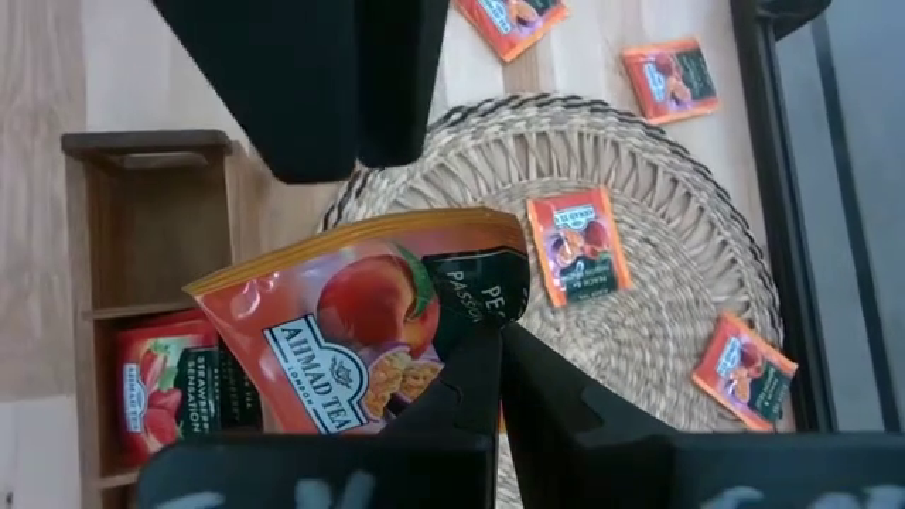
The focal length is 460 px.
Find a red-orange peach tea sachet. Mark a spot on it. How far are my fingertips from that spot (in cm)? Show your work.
Where the fingertips would meet: at (498, 335), depth ~ 10.9 cm
Red-orange peach tea sachet: at (344, 313), depth ~ 10.4 cm
Ahead = object depth - fingertip depth = 10.4 - 10.9 = -0.5 cm
Right of the fingertips ~ -3.5 cm
Down from the fingertips ~ -0.6 cm
Straight-line distance = sqrt(ahead**2 + right**2 + down**2) = sqrt((-0.5)**2 + (-3.5)**2 + (-0.6)**2) = 3.6 cm
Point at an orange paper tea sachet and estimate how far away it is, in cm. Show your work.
Location: (573, 225)
Edge pixels: (564, 196), (592, 297)
Span in pixels = sqrt((592 - 564)**2 + (297 - 196)**2) = 105 px
True span ~ 7.5 cm
Depth = focal length * true span / span in pixels = 460 * 7.5 / 105 = 32.9 cm
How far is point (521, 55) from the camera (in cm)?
34.2
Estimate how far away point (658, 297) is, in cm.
34.4
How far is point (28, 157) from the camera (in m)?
0.25
